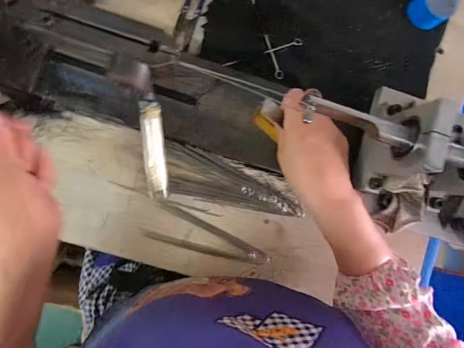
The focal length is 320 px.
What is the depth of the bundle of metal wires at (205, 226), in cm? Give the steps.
Edge pixels: (152, 194), (267, 260)
Actual size ≈ 17.3 cm
Size in pixels = √((267 - 152)² + (260 - 194)²) = 133 px
Depth = focal length · actual size / size in pixels = 320 · 17.3 / 133 = 41.6 cm
